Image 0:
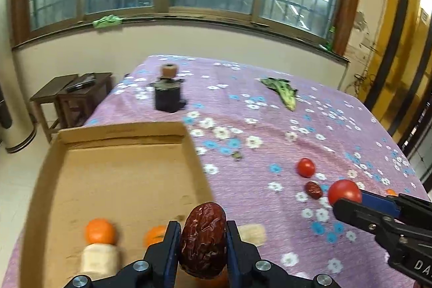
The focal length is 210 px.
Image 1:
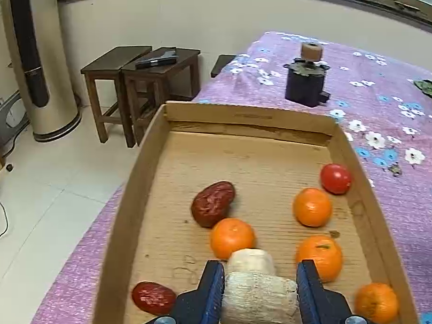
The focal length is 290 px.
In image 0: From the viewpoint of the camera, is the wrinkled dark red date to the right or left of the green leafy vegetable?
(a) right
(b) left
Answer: b
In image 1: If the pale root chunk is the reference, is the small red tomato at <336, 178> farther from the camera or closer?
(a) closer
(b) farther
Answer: b
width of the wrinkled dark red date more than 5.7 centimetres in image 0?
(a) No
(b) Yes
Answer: a
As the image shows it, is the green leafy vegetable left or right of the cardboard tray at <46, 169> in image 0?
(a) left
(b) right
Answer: b
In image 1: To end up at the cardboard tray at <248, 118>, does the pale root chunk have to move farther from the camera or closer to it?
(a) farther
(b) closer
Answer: a
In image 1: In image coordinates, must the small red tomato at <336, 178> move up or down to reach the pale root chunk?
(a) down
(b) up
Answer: a
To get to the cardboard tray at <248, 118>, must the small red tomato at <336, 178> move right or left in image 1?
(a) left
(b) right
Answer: a
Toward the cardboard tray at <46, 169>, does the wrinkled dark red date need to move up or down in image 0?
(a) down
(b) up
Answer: b
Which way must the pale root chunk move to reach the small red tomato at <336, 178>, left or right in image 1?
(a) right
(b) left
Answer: a
